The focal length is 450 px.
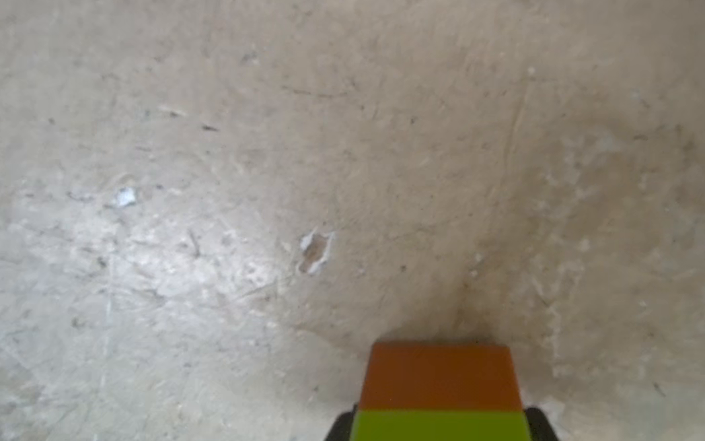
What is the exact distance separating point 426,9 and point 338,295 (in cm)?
5.9

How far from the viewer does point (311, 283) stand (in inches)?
4.09

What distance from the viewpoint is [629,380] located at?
0.11 metres

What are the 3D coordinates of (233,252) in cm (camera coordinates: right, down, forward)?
(-2.4, 0.6, 10.3)

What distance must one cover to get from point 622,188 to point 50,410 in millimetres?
135

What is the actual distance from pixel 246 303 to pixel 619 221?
84 mm

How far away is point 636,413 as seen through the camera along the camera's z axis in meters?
0.11

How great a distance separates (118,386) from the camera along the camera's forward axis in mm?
115

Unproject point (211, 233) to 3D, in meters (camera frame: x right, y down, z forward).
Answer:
(-0.028, 0.002, 0.102)

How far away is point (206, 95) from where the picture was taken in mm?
92

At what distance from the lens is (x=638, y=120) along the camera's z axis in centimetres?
8.6

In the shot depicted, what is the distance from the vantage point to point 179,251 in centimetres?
10.4

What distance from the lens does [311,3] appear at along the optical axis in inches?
3.34

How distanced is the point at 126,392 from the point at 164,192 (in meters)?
0.04

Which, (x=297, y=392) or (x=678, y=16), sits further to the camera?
(x=297, y=392)

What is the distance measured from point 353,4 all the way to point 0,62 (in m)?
0.07

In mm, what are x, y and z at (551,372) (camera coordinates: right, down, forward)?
(49, 34, 107)

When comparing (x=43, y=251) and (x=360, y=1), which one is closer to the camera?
(x=360, y=1)

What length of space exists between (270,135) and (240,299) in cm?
3.5

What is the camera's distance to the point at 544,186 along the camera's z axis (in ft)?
0.30

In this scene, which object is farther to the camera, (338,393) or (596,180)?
(338,393)
